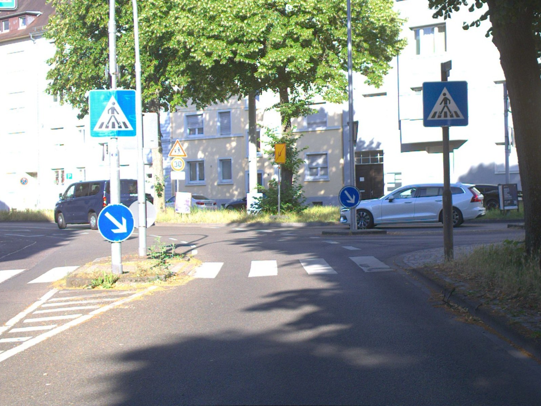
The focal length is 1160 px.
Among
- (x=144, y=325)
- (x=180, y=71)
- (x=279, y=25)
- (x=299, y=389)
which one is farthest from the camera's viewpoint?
(x=180, y=71)

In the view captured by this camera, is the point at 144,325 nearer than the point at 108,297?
Yes

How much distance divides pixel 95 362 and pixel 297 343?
2175 mm

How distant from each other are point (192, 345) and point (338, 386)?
102 inches

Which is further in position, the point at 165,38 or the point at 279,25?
the point at 165,38

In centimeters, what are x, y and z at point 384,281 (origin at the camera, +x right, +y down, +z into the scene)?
(175, 120, 1782)

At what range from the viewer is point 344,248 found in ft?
85.4

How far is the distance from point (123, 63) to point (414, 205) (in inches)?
740

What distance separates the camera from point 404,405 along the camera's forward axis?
26.5 feet

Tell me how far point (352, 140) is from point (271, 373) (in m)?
56.4

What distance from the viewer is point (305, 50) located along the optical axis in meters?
43.5

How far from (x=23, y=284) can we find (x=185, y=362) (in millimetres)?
9162

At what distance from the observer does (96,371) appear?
9.52 meters

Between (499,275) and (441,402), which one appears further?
(499,275)

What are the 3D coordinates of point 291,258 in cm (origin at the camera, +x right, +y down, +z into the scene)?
(42, 112, 2360)

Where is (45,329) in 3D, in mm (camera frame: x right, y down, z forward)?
(-2376, 1326, 12224)

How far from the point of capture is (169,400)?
8.32m

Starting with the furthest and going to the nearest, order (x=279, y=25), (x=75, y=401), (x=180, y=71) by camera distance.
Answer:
(x=180, y=71), (x=279, y=25), (x=75, y=401)

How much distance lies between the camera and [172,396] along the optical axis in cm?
849

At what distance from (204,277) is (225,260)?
4666 mm

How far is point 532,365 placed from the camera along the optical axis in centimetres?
990

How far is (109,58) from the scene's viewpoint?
51214mm

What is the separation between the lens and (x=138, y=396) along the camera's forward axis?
8.38 meters
